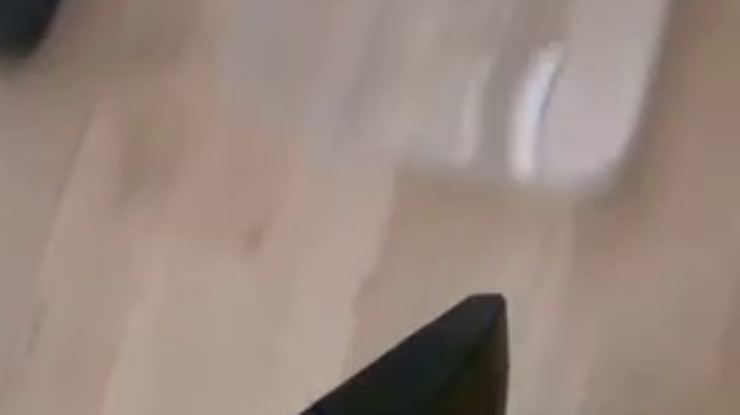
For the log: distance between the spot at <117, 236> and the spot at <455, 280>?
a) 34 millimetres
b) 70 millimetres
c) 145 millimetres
c)
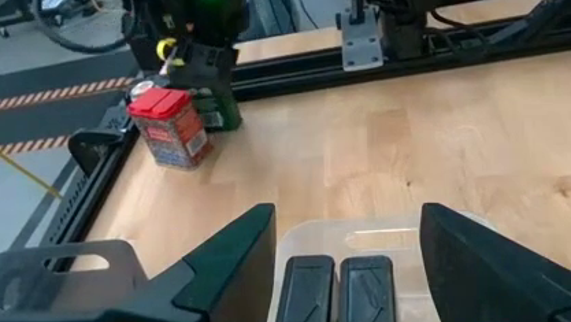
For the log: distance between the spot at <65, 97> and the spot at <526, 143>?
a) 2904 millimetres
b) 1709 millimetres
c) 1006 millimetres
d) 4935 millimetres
a)
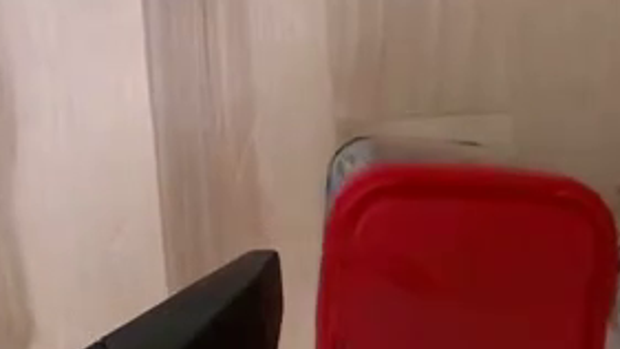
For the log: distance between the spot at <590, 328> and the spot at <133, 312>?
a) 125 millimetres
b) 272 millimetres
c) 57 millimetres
a)
